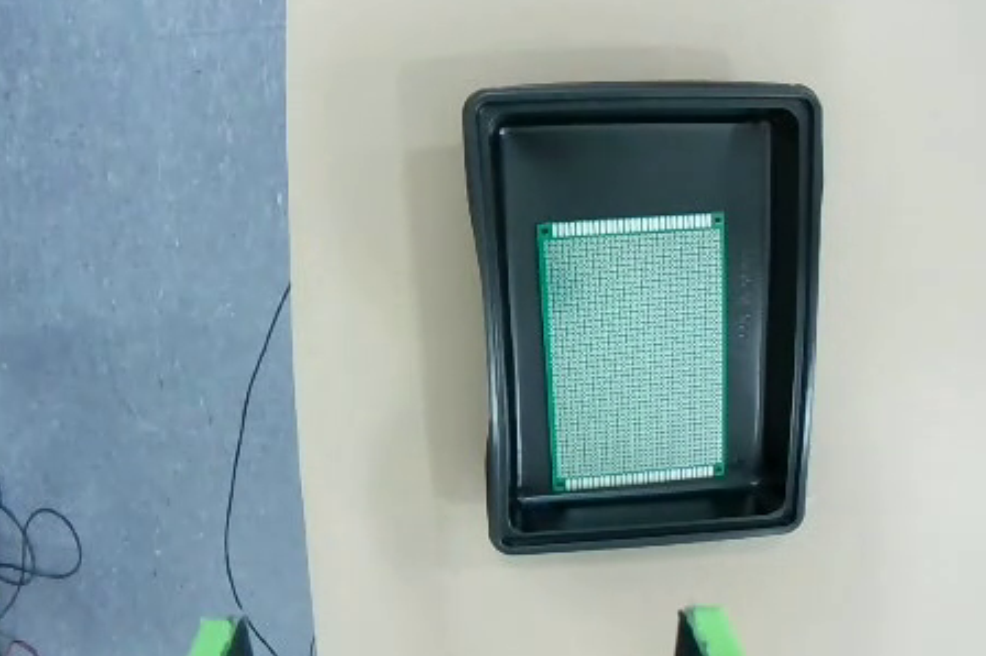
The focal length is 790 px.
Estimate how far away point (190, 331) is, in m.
1.242
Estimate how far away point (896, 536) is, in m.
0.362
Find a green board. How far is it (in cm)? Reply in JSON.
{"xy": [632, 285], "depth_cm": 32.5}
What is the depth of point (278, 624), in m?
1.399
